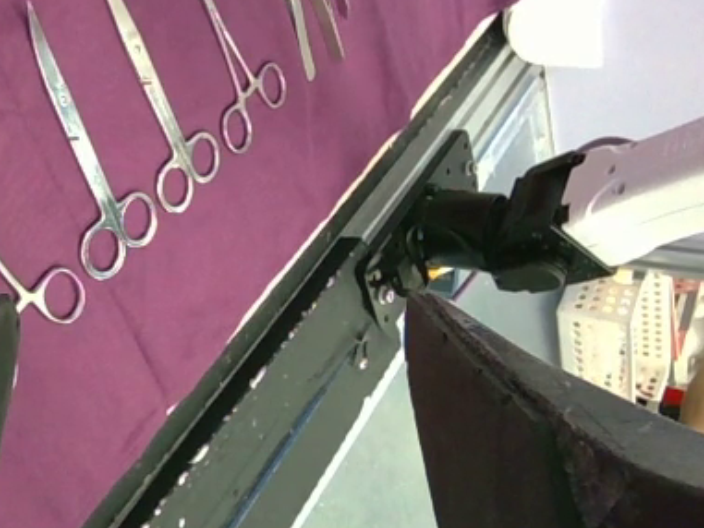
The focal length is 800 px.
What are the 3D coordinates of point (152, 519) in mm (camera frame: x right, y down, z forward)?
(-110, 140, 436)

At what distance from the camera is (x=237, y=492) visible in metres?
0.50

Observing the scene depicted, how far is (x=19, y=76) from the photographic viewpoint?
1.041 ft

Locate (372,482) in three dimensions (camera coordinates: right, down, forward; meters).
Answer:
(0.012, 0.171, 0.656)

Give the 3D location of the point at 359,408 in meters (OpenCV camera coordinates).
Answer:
(0.002, 0.107, 0.617)

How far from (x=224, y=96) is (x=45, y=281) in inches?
6.02

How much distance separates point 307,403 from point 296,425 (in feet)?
0.06

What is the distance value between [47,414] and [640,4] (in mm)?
685

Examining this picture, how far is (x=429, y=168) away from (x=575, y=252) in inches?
5.82

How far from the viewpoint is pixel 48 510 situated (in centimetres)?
36.7

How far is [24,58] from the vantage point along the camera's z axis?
0.32 meters

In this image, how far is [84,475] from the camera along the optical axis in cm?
38.4

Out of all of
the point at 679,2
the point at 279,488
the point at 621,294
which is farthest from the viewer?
the point at 621,294

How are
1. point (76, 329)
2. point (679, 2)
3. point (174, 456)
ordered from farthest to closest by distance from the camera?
point (679, 2), point (174, 456), point (76, 329)

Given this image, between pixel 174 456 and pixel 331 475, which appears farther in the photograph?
pixel 331 475

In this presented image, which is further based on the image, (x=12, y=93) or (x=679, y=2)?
(x=679, y=2)

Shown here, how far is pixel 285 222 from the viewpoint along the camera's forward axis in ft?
1.66

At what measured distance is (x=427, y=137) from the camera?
671mm

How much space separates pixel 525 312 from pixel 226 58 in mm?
582

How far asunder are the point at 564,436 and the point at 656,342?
3.478 ft

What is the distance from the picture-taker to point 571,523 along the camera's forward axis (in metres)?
0.09

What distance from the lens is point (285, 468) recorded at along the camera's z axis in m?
0.54

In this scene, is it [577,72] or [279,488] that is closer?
[279,488]
